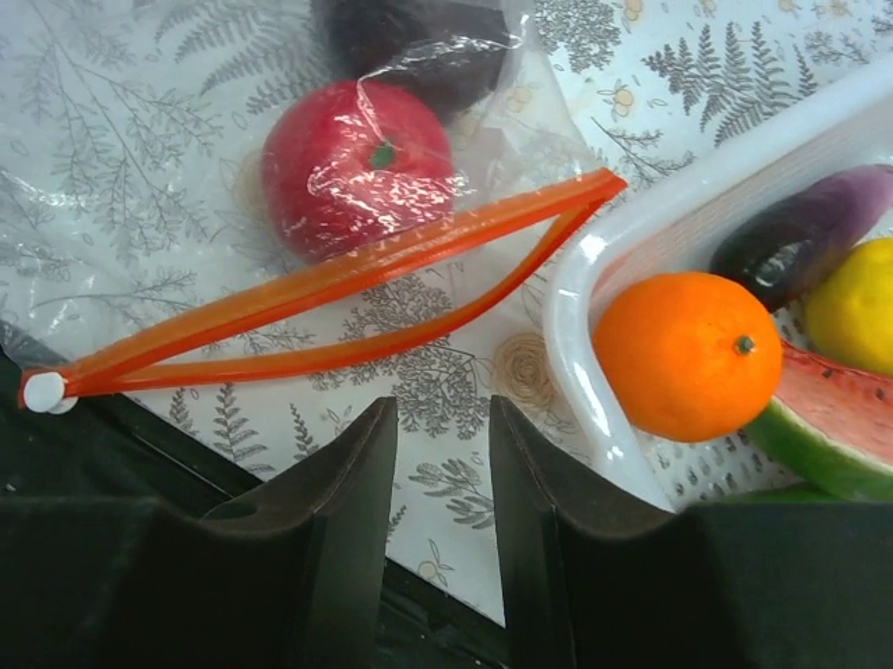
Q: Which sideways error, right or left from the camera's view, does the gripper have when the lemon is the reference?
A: left
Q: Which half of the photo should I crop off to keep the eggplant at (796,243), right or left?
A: left
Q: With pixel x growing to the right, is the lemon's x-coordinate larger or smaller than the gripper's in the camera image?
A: larger
